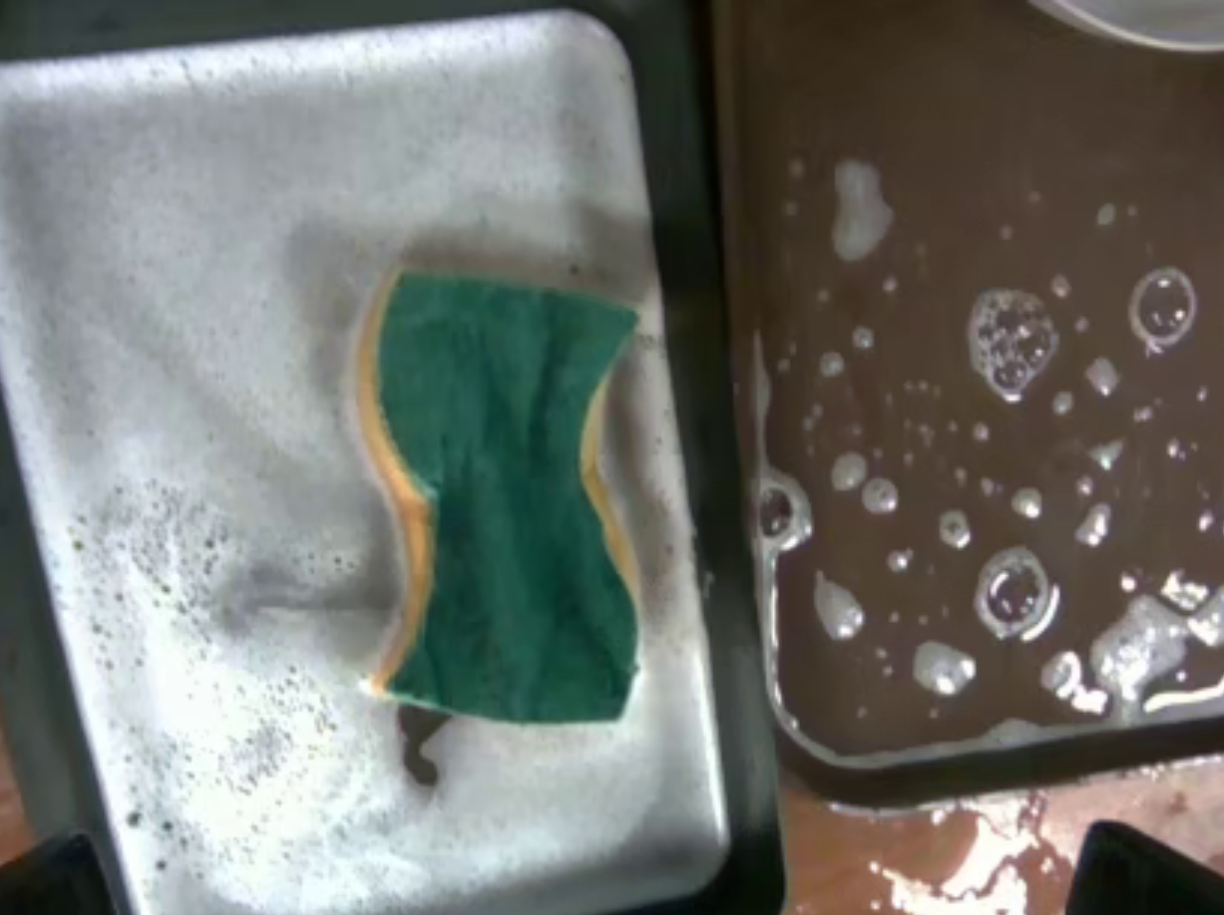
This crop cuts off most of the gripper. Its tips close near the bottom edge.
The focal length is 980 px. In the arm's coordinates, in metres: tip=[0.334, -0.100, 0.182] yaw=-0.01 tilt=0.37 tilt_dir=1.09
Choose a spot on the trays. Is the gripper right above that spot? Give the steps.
Trays: pixel (956, 761)
Going straight down, the gripper lands at: (484, 580)
Error right in the picture ≈ 0.156 m
Error up in the picture ≈ -0.065 m
Picture right, in the arm's axes = (cos(yaw), sin(yaw)) = (cos(-0.01), sin(-0.01)) = (1.000, -0.010)
Picture up, in the arm's axes = (-sin(yaw), cos(yaw)) = (0.010, 1.000)
Move = error right × picture right + error up × picture up = 0.156 × (1.000, -0.010) + (-0.065) × (0.010, 1.000) = (0.155, -0.067) m
Goal = tip + move = (0.334, -0.100) + (0.155, -0.067) = (0.489, -0.167) m
Distance to move = √(0.155² + (-0.067)²) = 0.169 m
Lined up (within 0.02 m)? 0.169 ≥ 0.02, so no
